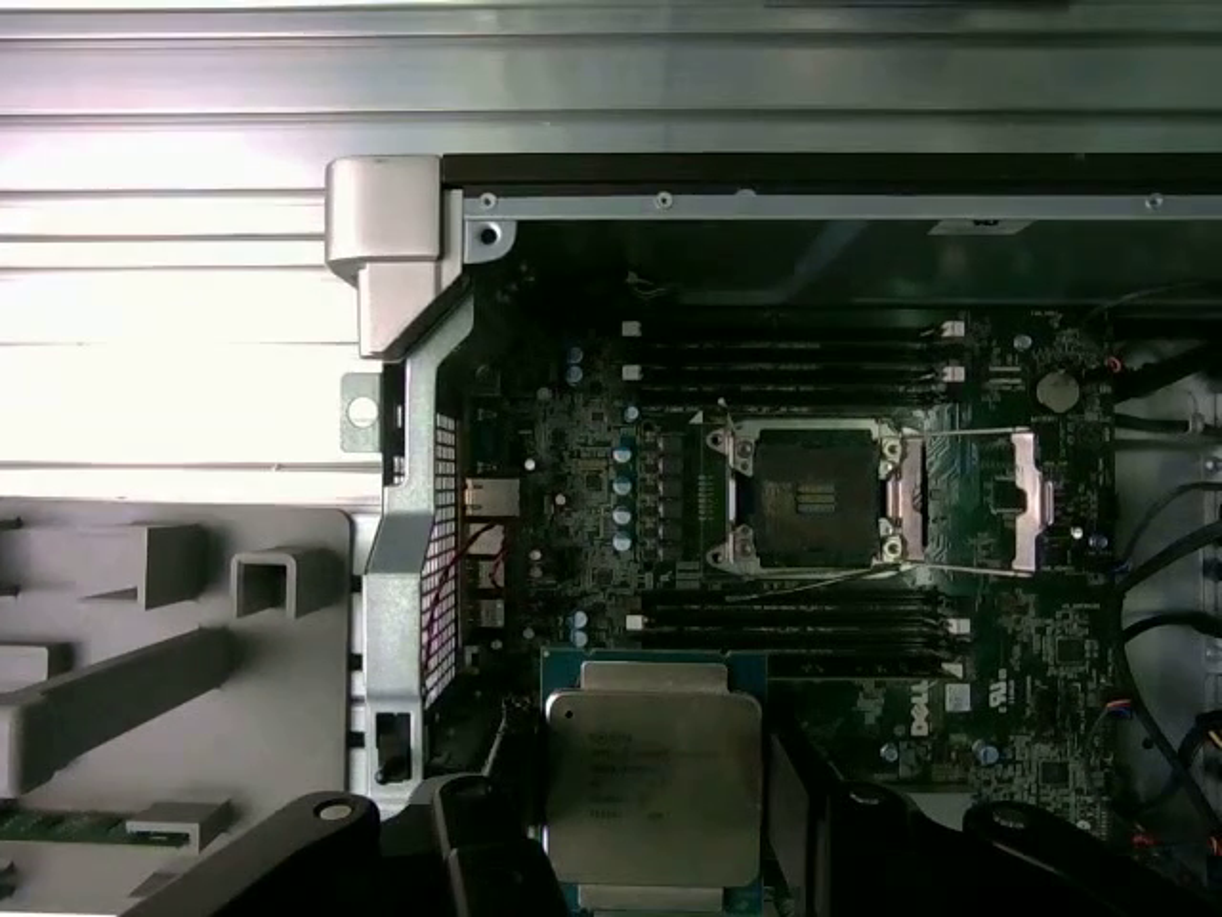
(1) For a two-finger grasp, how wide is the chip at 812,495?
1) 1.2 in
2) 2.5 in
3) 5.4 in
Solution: 2)
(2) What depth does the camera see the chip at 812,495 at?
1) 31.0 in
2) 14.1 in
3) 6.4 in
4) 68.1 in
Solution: 2)
